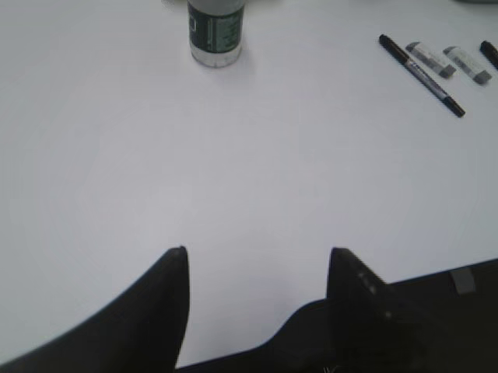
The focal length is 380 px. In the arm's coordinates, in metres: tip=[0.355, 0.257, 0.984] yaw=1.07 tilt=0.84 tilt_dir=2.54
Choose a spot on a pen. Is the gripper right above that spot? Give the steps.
Pen: pixel (422, 75)
Where the gripper would land: (222, 330)
Gap right in the picture ≈ 0.227 m
Gap up in the picture ≈ 0.284 m
Picture right, in the arm's axes = (cos(yaw), sin(yaw)) = (cos(1.07), sin(1.07)) = (0.480, 0.877)
Picture up, in the arm's axes = (-sin(yaw), cos(yaw)) = (-0.877, 0.480)
Move = gap right * picture right + gap up * picture up = 0.227 * (0.480, 0.877) + 0.284 * (-0.877, 0.480) = (-0.140, 0.335) m
New position = tip + move = (0.355, 0.257) + (-0.140, 0.335) = (0.215, 0.592) m
Length of the move = sqrt((-0.140)^2 + 0.335^2) = 0.363 m
Lined up (within 0.02 m)? 0.363 >= 0.02, so no
